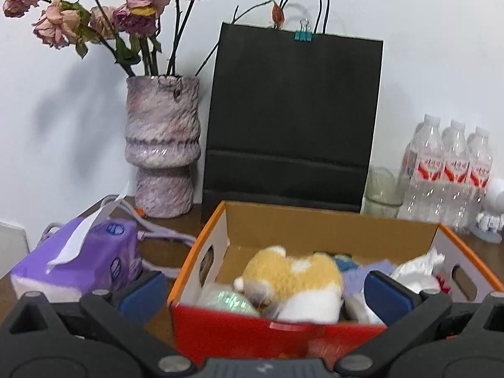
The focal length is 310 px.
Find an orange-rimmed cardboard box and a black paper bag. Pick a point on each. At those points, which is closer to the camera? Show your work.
Orange-rimmed cardboard box: pixel (464, 247), depth ≈ 34.3 cm
Black paper bag: pixel (294, 117), depth ≈ 45.6 cm
Compare the depths: 34.3 < 45.6
Answer: orange-rimmed cardboard box
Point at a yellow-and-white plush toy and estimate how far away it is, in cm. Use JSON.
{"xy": [294, 280], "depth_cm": 28.6}
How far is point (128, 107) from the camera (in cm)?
45.8
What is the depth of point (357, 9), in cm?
48.4
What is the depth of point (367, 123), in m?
0.44
